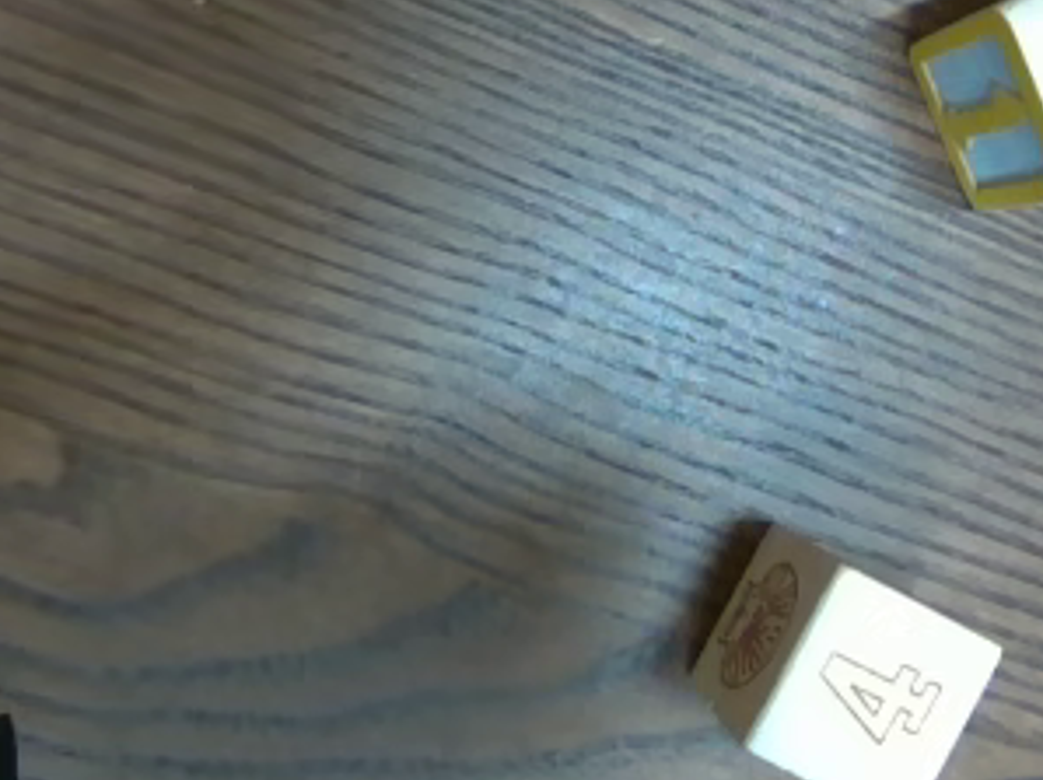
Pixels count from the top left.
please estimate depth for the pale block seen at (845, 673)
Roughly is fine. 16 cm.
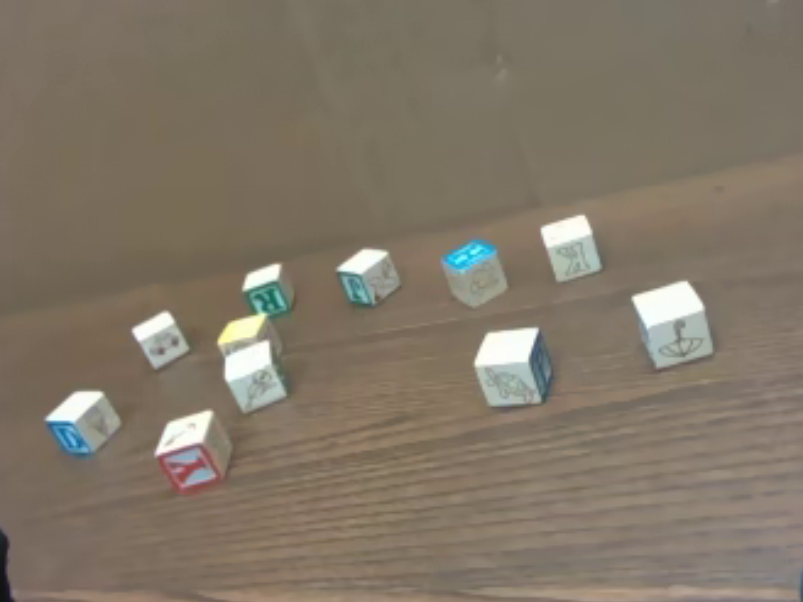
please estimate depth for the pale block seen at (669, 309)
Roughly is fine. 40 cm.
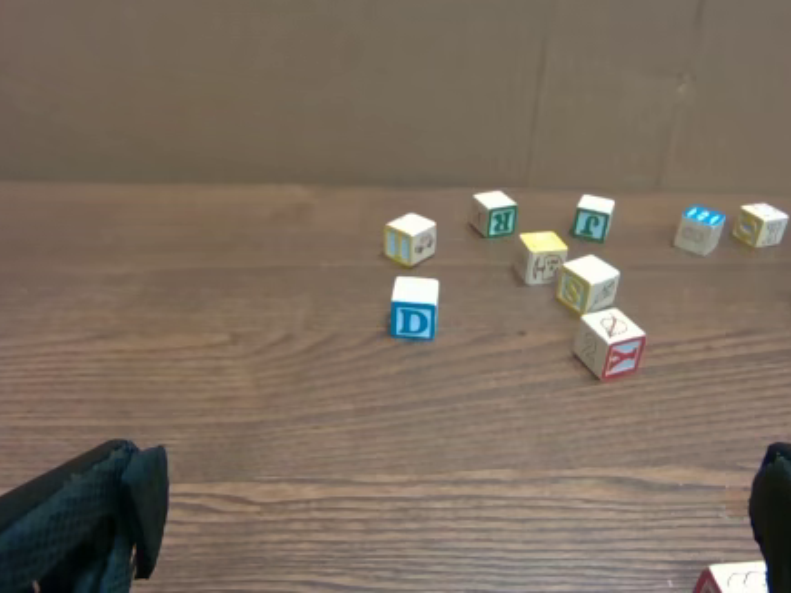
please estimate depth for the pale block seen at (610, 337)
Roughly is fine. 36 cm.
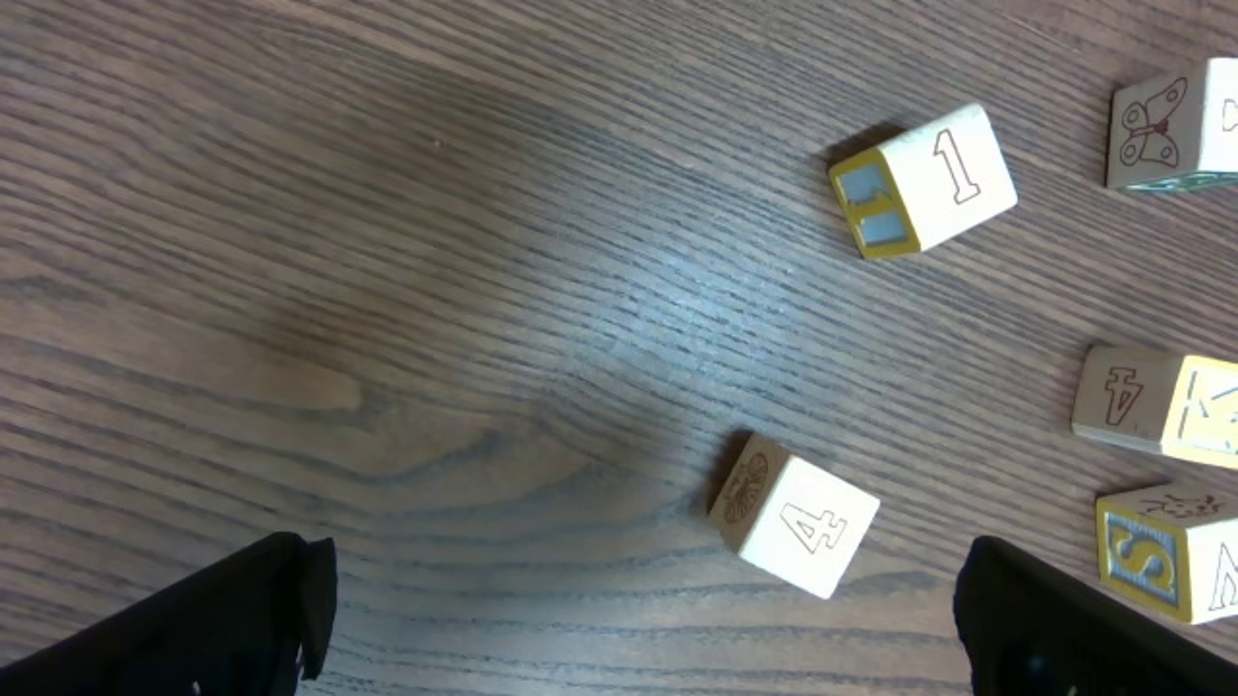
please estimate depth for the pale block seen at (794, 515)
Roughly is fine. 16 cm.
